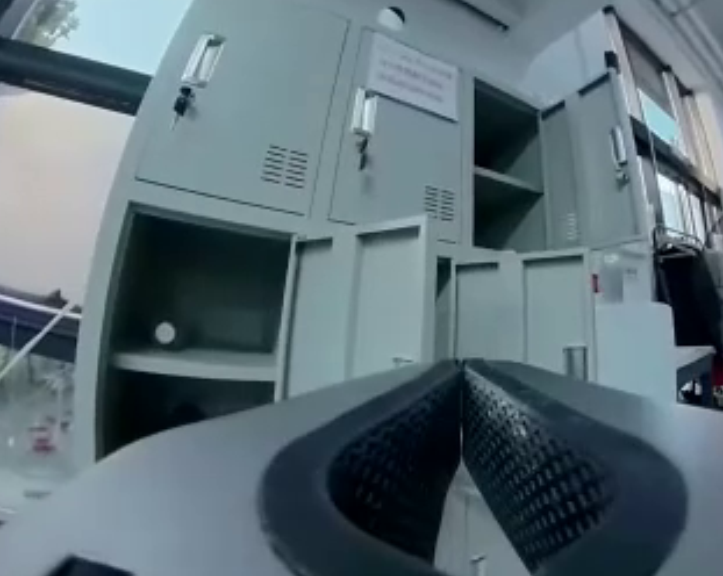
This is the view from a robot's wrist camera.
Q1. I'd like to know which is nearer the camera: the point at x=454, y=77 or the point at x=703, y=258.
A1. the point at x=454, y=77

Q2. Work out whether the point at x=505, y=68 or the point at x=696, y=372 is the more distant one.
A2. the point at x=505, y=68

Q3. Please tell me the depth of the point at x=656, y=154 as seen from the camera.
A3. approximately 2.50 meters

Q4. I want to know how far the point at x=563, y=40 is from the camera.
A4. approximately 1.61 meters

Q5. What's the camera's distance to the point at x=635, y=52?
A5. approximately 2.82 meters

